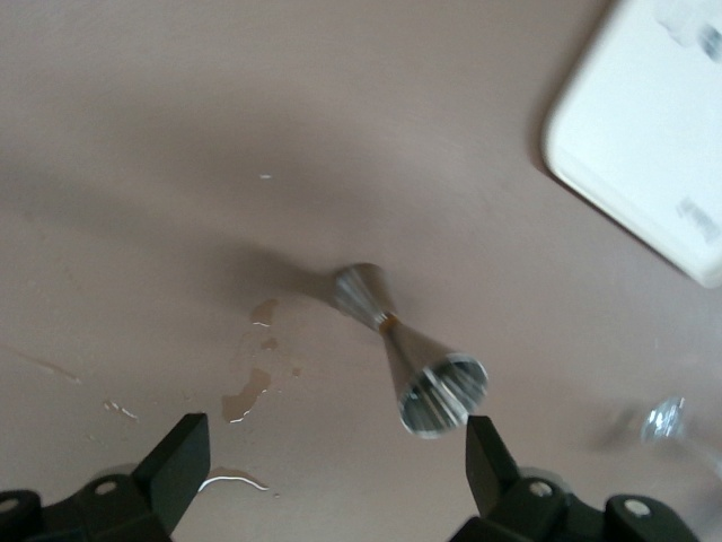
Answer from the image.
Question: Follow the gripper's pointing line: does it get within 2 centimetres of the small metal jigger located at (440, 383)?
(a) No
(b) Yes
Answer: (a) No

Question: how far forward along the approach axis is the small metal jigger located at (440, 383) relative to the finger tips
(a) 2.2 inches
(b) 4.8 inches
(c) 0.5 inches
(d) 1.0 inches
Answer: (a) 2.2 inches

